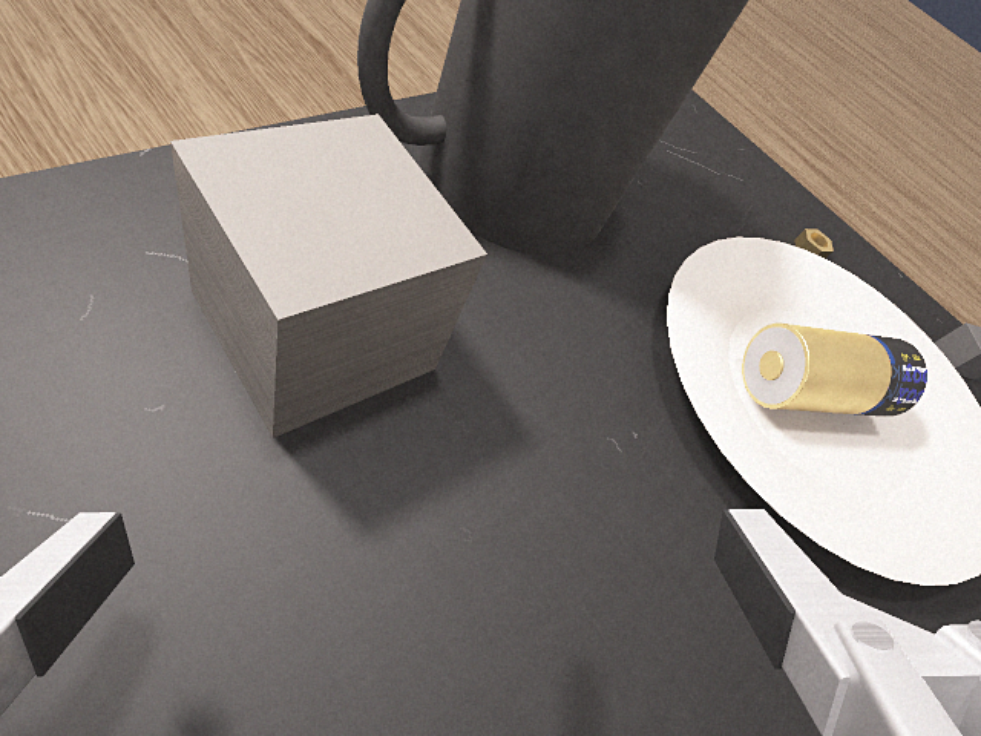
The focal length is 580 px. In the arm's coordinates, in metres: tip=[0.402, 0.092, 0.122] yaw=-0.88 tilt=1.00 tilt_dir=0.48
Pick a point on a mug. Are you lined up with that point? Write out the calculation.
Mug: pixel (546, 106)
Where the gripper would land, going straight down: (373, 606)
Error right in the image ~ 0.032 m
Error up in the image ~ 0.144 m
Image right, in the arm's axes = (cos(yaw), sin(yaw)) = (cos(-0.88), sin(-0.88)) = (0.637, -0.771)
Image up, in the arm's axes = (-sin(yaw), cos(yaw)) = (0.771, 0.637)
Move = error right * image right + error up * image up = 0.032 * (0.637, -0.771) + 0.144 * (0.771, 0.637) = (0.131, 0.067) m
Target = tip + move = (0.402, 0.092) + (0.131, 0.067) = (0.533, 0.159) m
Length of the move = sqrt(0.131**2 + 0.067**2) = 0.147 m
Lined up (within 0.02 m)? 0.147 >= 0.02, so no
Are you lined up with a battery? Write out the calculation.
Battery: pixel (833, 371)
Where the gripper would land, going straight down: (373, 606)
Error right in the image ~ 0.153 m
Error up in the image ~ 0.082 m
Image right, in the arm's axes = (cos(yaw), sin(yaw)) = (cos(-0.88), sin(-0.88)) = (0.637, -0.771)
Image up, in the arm's axes = (-sin(yaw), cos(yaw)) = (0.771, 0.637)
Move = error right * image right + error up * image up = 0.153 * (0.637, -0.771) + 0.082 * (0.771, 0.637) = (0.161, -0.066) m
Target = tip + move = (0.402, 0.092) + (0.161, -0.066) = (0.563, 0.026) m
Length of the move = sqrt(0.161**2 + (-0.066)**2) = 0.174 m
Lined up (within 0.02 m)? 0.174 >= 0.02, so no
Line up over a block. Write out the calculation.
Block: pixel (321, 261)
Where the gripper would land, going straight down: (373, 606)
Error right in the image ~ -0.027 m
Error up in the image ~ 0.063 m
Image right, in the arm's axes = (cos(yaw), sin(yaw)) = (cos(-0.88), sin(-0.88)) = (0.637, -0.771)
Image up, in the arm's axes = (-sin(yaw), cos(yaw)) = (0.771, 0.637)
Move = error right * image right + error up * image up = -0.027 * (0.637, -0.771) + 0.063 * (0.771, 0.637) = (0.031, 0.061) m
Target = tip + move = (0.402, 0.092) + (0.031, 0.061) = (0.433, 0.153) m
Length of the move = sqrt(0.031**2 + 0.061**2) = 0.068 m
Lined up before the move (within 0.02 m)? 0.068 >= 0.02, so no
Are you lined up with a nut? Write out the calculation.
Nut: pixel (814, 243)
Where the gripper would land, going straight down: (373, 606)
Error right in the image ~ 0.213 m
Error up in the image ~ 0.191 m
Image right, in the arm's axes = (cos(yaw), sin(yaw)) = (cos(-0.88), sin(-0.88)) = (0.637, -0.771)
Image up, in the arm's axes = (-sin(yaw), cos(yaw)) = (0.771, 0.637)
Move = error right * image right + error up * image up = 0.213 * (0.637, -0.771) + 0.191 * (0.771, 0.637) = (0.283, -0.043) m
Target = tip + move = (0.402, 0.092) + (0.283, -0.043) = (0.685, 0.049) m
Length of the move = sqrt(0.283**2 + (-0.043)**2) = 0.286 m
Lined up (within 0.02 m)? 0.286 >= 0.02, so no
